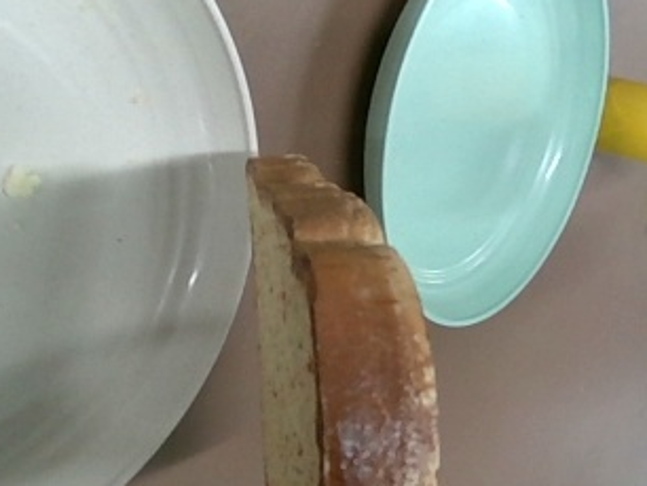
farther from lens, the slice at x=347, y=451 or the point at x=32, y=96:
The point at x=32, y=96
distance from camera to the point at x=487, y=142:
0.422 m
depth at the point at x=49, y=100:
0.235 m
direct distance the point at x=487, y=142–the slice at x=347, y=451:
0.328 m
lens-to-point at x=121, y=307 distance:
0.265 m
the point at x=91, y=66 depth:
0.241 m
